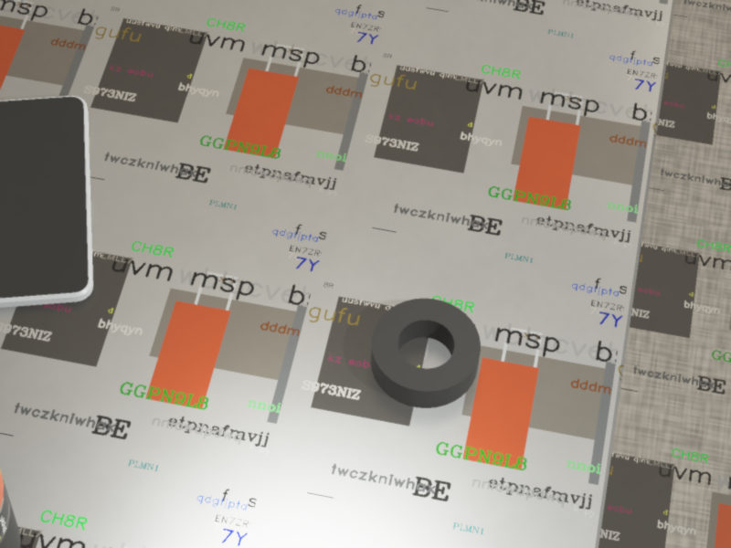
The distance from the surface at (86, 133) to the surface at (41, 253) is 0.09 metres.
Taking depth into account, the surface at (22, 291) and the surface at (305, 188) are 0.18 metres apart.
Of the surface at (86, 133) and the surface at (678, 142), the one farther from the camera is the surface at (678, 142).
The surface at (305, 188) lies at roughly 1.08 metres from the camera.
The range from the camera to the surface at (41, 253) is 1.04 metres.
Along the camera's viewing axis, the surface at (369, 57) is 1.14 metres out.
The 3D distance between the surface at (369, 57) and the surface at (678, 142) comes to 1.06 metres.
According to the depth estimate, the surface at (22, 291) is 1.02 metres from the camera.
